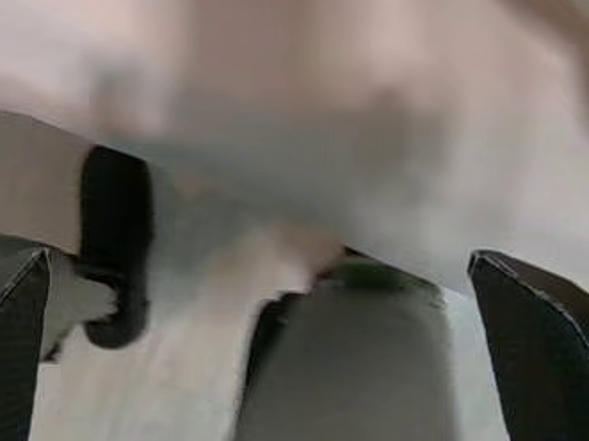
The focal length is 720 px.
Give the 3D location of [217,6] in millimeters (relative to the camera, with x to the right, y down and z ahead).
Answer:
(-23, -63, 206)

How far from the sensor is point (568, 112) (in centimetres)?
19.9

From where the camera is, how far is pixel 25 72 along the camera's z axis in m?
0.216

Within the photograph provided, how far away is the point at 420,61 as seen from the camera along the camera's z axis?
0.202m

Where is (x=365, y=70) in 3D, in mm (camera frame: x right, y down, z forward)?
(19, -42, 203)

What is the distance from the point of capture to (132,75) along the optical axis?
8.33 inches

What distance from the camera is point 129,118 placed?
0.217 m

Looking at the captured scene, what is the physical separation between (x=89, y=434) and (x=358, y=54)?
0.566 m

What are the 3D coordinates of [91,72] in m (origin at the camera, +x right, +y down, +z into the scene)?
(-0.063, -0.046, 0.213)

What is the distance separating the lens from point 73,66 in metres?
0.214

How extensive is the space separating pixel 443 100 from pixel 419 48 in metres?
0.016

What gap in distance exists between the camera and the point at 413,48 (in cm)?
20.2

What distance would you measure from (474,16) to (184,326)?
0.486 m

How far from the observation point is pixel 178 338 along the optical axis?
2.104ft

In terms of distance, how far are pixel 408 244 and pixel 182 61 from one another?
0.085 meters

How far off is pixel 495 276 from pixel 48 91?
159mm

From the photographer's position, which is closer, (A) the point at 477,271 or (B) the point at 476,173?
(A) the point at 477,271

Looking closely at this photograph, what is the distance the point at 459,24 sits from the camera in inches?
7.90
